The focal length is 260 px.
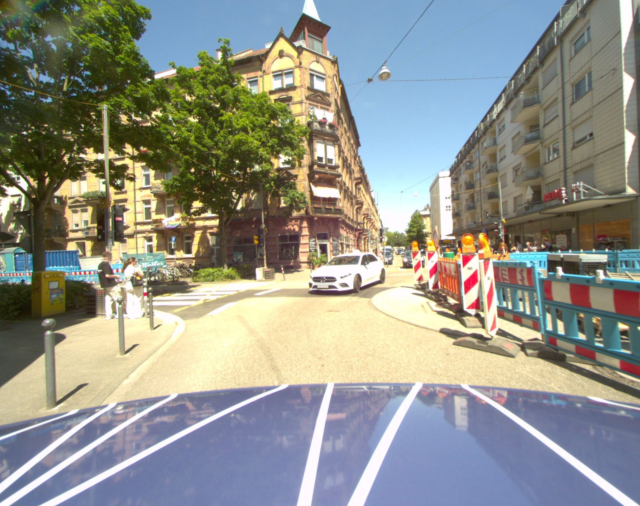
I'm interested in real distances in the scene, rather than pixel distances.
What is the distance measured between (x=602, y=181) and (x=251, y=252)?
2399 centimetres

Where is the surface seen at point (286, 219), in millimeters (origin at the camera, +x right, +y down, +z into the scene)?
(-2791, -2820, 22185)

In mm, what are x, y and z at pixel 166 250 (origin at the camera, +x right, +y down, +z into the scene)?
(-14745, -242, 25942)

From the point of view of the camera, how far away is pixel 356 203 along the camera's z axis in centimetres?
3435

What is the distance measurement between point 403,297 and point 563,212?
15.9 metres

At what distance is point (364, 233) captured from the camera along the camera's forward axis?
1713 inches

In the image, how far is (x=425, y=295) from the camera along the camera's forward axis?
782 centimetres

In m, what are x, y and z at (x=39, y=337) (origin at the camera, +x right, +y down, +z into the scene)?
(-6.21, 1.87, 6.08)

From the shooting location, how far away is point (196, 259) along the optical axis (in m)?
25.0

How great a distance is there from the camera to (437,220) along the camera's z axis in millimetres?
67113

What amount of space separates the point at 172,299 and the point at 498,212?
31.8m

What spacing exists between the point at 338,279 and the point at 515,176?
78.6 ft

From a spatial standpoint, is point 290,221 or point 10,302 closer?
point 10,302

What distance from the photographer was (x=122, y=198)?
2713 cm

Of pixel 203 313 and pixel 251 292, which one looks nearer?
pixel 203 313

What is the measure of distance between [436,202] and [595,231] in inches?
2233

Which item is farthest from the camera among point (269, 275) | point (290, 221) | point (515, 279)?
point (290, 221)

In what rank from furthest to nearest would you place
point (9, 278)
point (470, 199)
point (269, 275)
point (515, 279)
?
point (470, 199) > point (9, 278) > point (269, 275) > point (515, 279)

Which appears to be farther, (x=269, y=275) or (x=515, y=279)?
(x=269, y=275)

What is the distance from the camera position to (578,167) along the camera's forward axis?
50.2ft

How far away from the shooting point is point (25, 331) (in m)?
6.59

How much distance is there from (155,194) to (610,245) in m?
33.4

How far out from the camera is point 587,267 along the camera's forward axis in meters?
5.23
